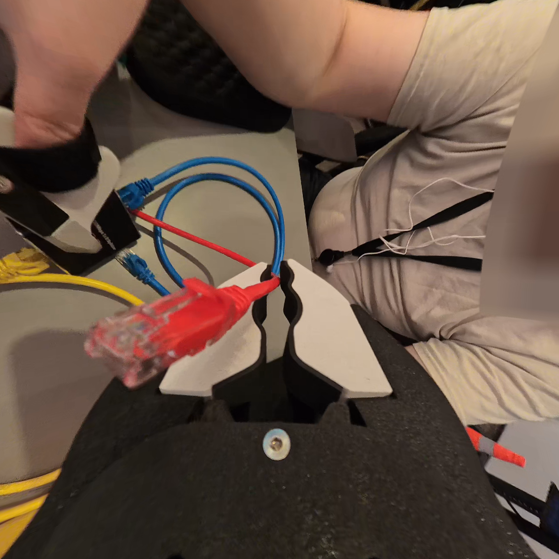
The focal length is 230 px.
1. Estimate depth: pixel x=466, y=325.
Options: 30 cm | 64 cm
30 cm
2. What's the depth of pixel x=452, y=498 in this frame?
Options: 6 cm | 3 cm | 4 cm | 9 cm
4 cm
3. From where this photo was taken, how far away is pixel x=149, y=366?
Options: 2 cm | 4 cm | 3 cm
4 cm
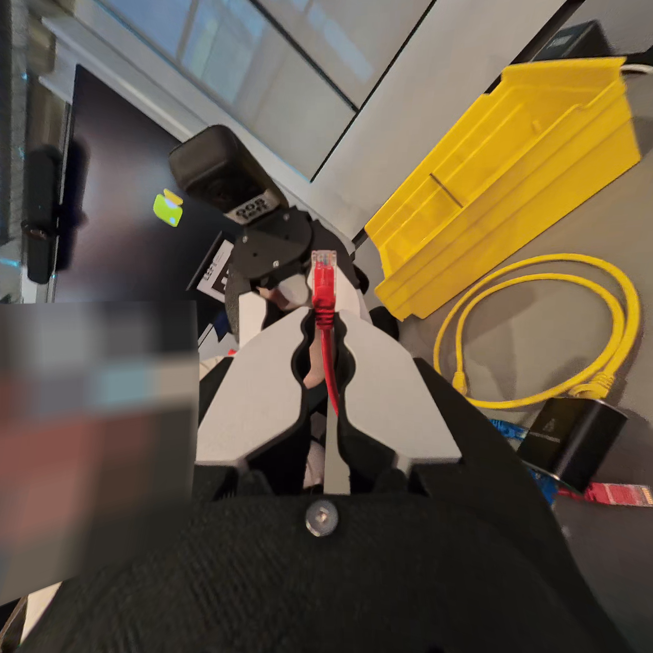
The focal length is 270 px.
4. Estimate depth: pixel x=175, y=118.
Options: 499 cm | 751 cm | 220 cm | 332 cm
220 cm
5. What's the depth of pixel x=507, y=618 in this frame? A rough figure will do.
4 cm.
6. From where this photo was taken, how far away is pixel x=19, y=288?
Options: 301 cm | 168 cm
301 cm
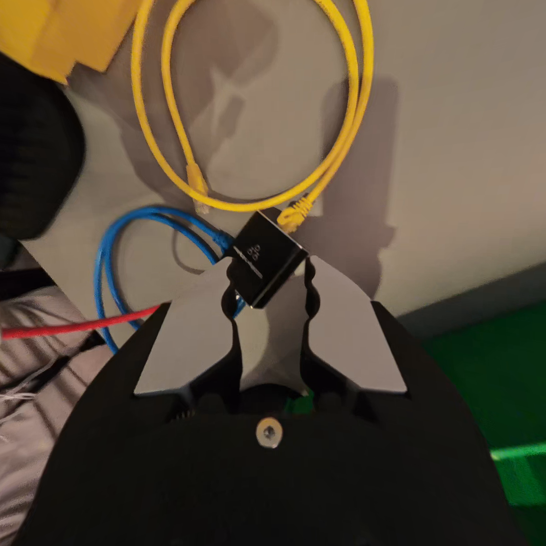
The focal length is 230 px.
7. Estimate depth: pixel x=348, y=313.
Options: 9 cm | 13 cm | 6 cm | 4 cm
9 cm
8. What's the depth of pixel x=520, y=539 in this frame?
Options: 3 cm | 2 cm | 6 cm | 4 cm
4 cm
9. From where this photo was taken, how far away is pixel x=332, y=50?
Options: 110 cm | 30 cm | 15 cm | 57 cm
15 cm
